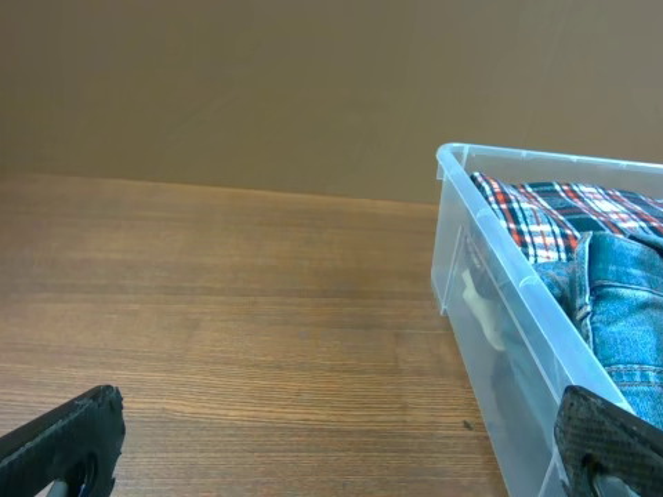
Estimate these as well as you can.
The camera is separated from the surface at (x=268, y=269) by 18 in.
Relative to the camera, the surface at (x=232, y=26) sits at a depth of 20 in.
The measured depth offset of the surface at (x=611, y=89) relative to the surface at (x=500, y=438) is 11 in.
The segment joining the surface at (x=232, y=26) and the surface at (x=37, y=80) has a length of 10 in.
